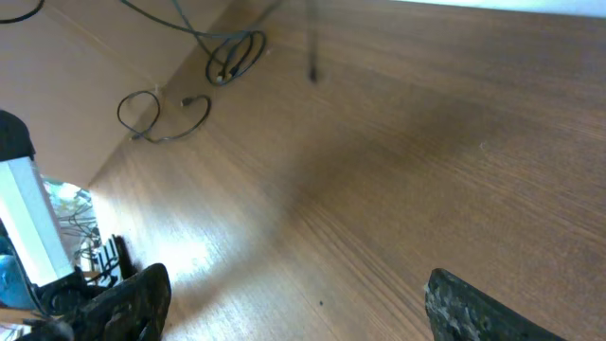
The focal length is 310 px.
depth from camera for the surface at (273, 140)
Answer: about 0.579 m
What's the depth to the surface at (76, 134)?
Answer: about 0.896 m
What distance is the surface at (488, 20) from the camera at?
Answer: about 0.441 m
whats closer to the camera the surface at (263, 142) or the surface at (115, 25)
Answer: the surface at (263, 142)
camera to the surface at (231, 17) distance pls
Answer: about 0.926 m
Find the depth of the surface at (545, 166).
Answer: about 0.325 m
